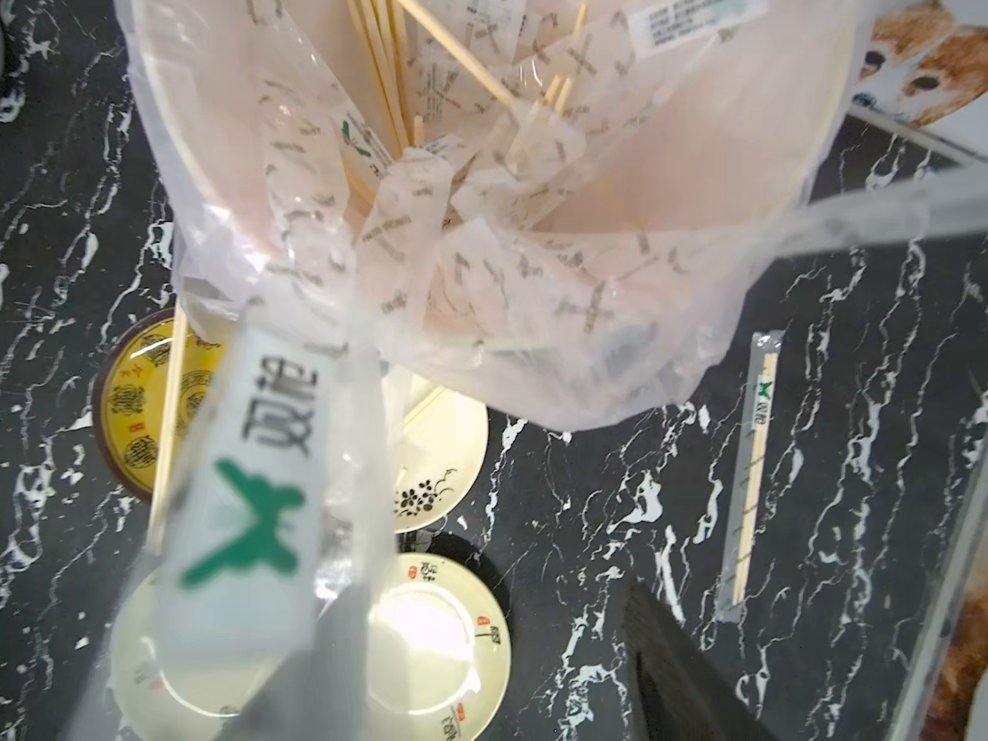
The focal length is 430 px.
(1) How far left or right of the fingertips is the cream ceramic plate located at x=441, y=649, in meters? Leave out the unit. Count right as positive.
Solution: -0.052
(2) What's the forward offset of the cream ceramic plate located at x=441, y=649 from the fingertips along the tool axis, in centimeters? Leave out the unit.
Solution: 15.2
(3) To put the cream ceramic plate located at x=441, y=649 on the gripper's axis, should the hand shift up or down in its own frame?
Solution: down
